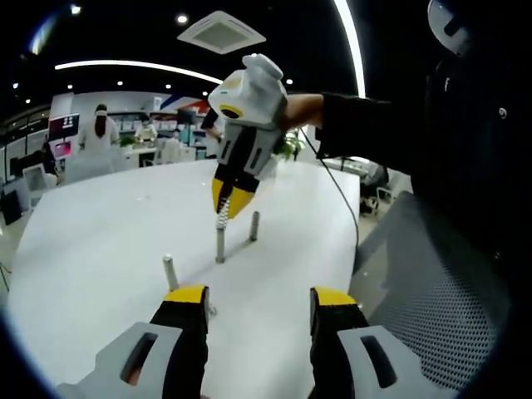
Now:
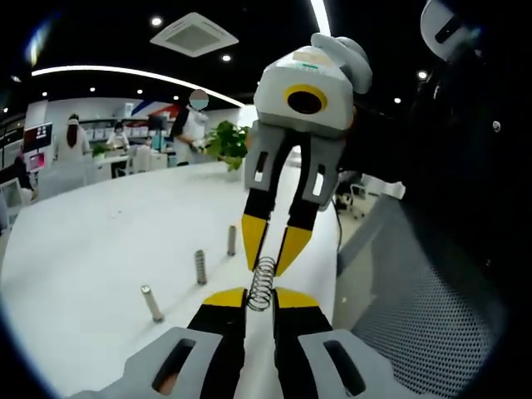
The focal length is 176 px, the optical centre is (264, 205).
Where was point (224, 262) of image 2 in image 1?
[244, 246]
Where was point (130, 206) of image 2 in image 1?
[156, 192]
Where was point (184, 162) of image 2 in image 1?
[212, 155]
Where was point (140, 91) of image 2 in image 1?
[168, 86]
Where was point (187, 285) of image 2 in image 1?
[205, 262]
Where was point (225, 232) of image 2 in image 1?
[250, 218]
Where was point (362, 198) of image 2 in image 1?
[388, 202]
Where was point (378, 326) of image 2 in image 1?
[388, 319]
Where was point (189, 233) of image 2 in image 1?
[213, 218]
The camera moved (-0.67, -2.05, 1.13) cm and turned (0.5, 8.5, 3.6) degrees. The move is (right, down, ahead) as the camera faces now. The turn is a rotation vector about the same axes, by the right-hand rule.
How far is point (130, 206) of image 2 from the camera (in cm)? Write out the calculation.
Same point in image 1: (156, 192)
Lens distortion: too large to triangulate
Depth by eye ≈ 46.8 cm
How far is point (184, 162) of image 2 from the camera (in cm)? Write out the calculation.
Same point in image 1: (212, 155)
Lens distortion: too large to triangulate
Depth by eye ≈ 159.8 cm
